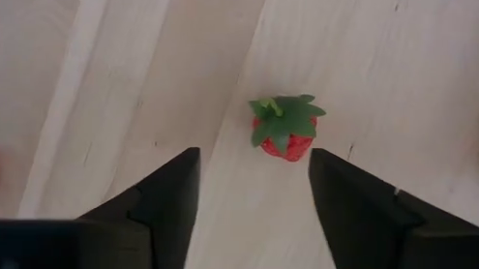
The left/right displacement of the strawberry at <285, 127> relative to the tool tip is 0.02 m to the right.
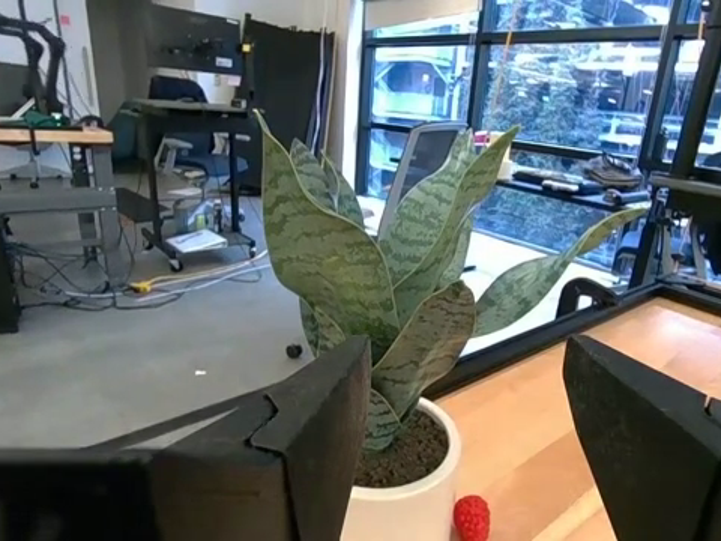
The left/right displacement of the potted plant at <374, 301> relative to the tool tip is 0.03 m to the left.
